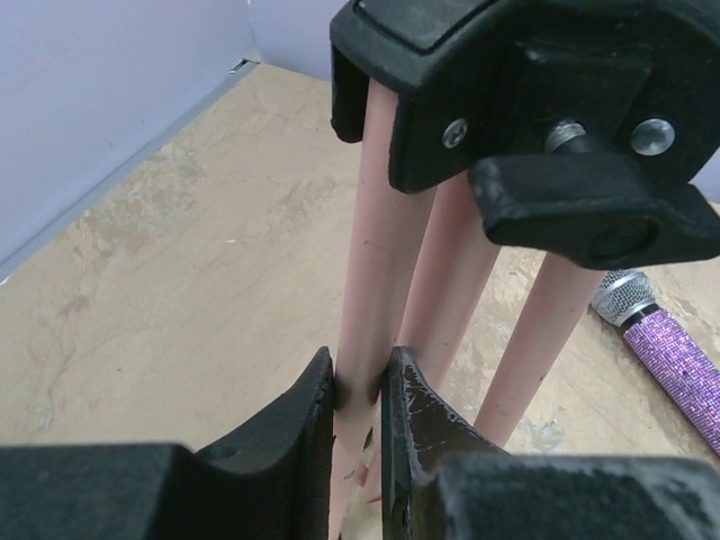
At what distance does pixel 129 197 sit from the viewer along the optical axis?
1.604ft

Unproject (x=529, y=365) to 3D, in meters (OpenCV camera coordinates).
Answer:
(0.047, 0.027, 0.132)

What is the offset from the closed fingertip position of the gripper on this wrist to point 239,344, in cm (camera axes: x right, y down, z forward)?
(-9.8, 3.3, 24.3)

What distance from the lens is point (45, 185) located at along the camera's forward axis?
18.48 inches

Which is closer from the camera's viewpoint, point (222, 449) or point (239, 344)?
point (222, 449)

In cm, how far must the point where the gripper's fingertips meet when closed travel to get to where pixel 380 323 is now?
3.7

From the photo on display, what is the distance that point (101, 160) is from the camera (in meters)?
0.518

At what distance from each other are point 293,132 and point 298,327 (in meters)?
0.264

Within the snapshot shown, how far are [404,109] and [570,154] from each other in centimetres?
2.9

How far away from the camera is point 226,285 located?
428 mm

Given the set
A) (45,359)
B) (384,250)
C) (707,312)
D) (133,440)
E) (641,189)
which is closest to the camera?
(641,189)

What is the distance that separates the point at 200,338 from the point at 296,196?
0.178 metres

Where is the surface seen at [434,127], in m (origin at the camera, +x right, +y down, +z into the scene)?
(0.012, -0.023, 0.078)

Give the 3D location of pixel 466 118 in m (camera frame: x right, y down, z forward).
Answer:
(0.018, -0.025, 0.080)

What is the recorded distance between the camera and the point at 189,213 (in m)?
0.479

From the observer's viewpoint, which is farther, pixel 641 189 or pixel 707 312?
pixel 707 312

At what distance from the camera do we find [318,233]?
0.468m

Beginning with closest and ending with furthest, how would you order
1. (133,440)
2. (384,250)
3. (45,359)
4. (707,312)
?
(384,250) < (133,440) < (45,359) < (707,312)

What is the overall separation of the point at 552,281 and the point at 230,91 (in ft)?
1.930

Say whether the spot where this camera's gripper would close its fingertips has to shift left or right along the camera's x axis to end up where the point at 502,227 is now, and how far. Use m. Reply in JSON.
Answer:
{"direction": "right", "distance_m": 0.019}

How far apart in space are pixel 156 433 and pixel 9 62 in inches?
12.68

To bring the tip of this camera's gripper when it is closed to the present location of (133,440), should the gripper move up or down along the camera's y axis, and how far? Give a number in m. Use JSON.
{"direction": "down", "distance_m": 0.091}

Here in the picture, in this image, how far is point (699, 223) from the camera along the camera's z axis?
7.8 centimetres

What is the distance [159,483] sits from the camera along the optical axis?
3.9 centimetres

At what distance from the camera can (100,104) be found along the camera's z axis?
49.8 cm

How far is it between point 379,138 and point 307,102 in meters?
0.557

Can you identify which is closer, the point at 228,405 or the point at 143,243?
the point at 228,405
